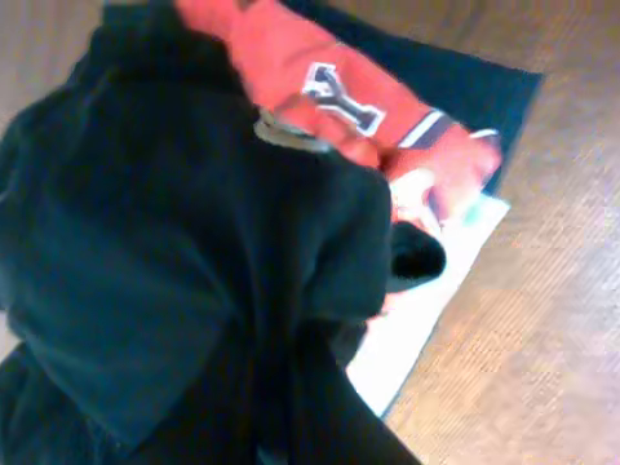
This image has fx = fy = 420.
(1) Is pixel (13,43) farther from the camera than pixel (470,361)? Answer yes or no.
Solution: yes
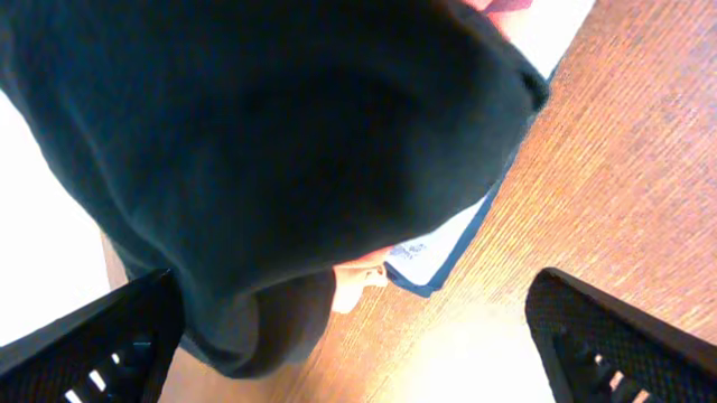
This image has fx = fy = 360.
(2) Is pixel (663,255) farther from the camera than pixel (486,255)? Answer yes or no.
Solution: no
